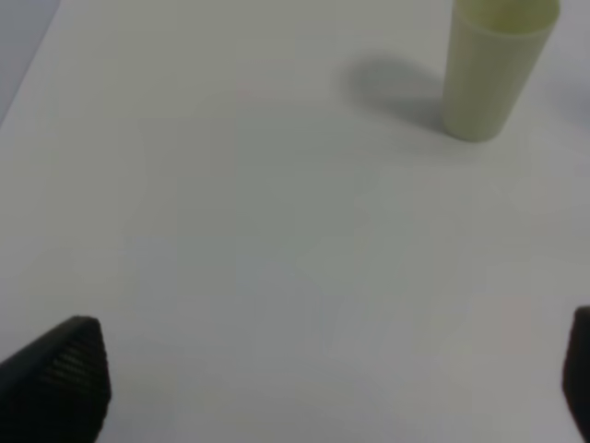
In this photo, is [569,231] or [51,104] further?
[51,104]

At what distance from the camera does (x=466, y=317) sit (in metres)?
0.37

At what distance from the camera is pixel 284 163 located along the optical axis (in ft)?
1.49

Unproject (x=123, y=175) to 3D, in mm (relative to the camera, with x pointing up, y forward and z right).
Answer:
(39, 448, -140)

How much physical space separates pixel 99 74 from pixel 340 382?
1.205 ft

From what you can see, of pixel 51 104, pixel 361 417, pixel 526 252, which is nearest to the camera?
pixel 361 417

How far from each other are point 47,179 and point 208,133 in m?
0.13

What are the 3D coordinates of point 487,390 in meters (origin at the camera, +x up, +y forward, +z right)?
(-0.099, 0.336, 0.111)

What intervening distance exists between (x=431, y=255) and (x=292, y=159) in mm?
138

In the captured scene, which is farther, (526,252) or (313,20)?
(313,20)

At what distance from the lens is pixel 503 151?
17.98 inches

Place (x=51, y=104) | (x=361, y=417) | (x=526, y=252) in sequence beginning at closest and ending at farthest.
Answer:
(x=361, y=417) < (x=526, y=252) < (x=51, y=104)

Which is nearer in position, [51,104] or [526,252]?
[526,252]

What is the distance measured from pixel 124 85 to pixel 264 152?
0.16 metres

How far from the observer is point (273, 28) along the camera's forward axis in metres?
0.56

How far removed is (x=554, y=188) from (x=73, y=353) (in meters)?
0.41

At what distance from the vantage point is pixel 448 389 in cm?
33.7

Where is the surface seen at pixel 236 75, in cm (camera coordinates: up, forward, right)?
(13.9, 52.1, -5.9)

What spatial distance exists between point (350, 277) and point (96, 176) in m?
0.22

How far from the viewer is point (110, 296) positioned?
378 millimetres

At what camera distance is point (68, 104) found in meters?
0.50

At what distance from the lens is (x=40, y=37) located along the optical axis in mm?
553

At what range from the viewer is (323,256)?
0.40m
